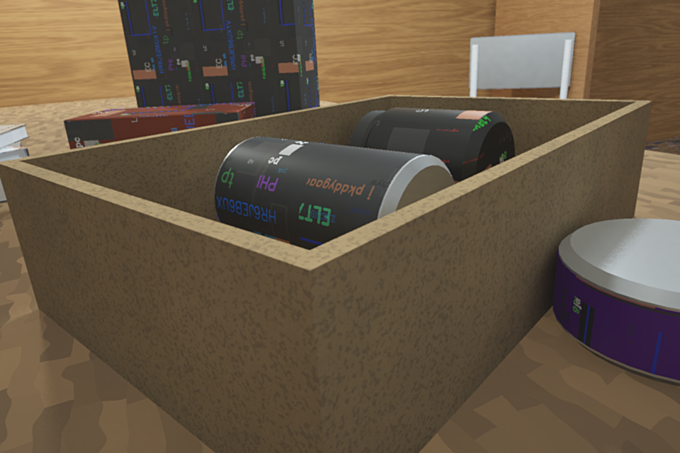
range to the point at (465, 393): 166 millimetres
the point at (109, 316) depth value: 181 millimetres
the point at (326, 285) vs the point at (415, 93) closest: The point at (326, 285)
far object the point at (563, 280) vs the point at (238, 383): The point at (563, 280)
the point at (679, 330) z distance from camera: 160 millimetres
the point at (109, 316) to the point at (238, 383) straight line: 78 millimetres
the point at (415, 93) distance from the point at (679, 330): 2990 millimetres
